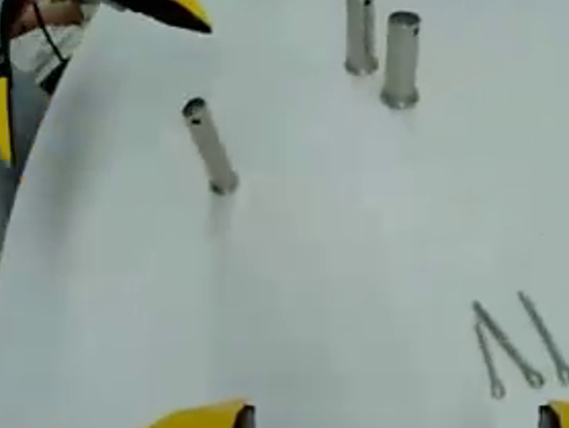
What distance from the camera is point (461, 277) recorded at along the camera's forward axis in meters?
0.20

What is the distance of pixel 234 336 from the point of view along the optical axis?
0.21m

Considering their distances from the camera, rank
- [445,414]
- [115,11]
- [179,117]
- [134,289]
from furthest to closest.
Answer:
[115,11], [179,117], [134,289], [445,414]

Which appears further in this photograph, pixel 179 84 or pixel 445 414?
pixel 179 84

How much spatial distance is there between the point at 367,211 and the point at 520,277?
0.09 meters

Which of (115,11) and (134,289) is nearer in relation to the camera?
(134,289)

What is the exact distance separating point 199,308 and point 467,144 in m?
0.18

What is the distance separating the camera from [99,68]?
1.217ft

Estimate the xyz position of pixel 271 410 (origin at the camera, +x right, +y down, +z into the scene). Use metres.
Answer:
(-0.009, 0.088, 0.182)

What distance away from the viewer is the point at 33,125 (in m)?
0.34

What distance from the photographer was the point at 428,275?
20.5cm

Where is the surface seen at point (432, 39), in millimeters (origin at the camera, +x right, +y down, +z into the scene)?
(114, -142, 314)

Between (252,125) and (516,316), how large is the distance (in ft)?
0.66

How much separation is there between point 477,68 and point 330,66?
11.1cm

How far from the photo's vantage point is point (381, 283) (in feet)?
0.68

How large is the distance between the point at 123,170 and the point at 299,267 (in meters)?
0.15

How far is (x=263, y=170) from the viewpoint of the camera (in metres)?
0.26

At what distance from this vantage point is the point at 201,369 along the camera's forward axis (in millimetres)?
199

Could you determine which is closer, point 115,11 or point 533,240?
point 533,240

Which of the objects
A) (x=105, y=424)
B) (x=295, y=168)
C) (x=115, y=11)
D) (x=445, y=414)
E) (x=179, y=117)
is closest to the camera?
(x=445, y=414)

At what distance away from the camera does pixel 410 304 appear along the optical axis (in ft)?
0.65

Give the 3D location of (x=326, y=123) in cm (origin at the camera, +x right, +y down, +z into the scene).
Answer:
(2.6, -5.8, 27.6)

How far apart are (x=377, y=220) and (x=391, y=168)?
37mm
